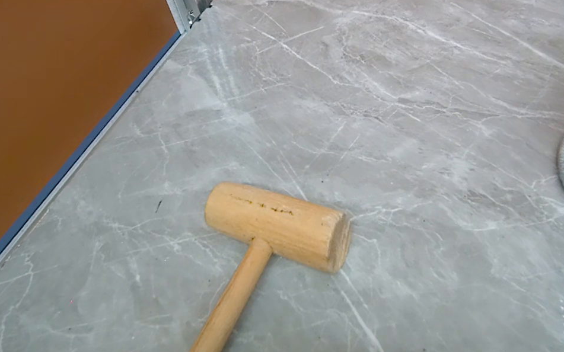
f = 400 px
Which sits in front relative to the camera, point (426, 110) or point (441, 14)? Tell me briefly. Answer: Should be point (426, 110).
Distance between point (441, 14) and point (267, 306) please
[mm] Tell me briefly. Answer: approx 273 millimeters
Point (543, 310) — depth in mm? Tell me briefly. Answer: Approximately 162 millimeters.
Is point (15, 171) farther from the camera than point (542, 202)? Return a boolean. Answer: True
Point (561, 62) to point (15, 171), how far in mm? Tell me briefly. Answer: Just about 415 millimeters.
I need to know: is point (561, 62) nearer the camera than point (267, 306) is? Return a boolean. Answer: False
